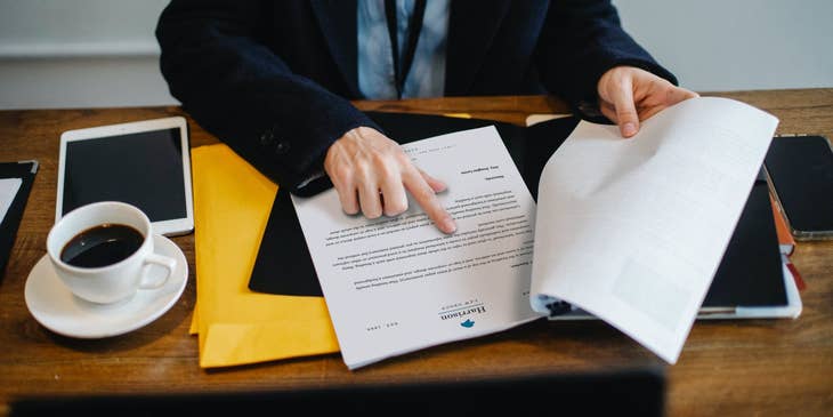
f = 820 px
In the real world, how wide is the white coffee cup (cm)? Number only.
8.9
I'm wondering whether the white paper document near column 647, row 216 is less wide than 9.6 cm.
No.
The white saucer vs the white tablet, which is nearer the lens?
white saucer
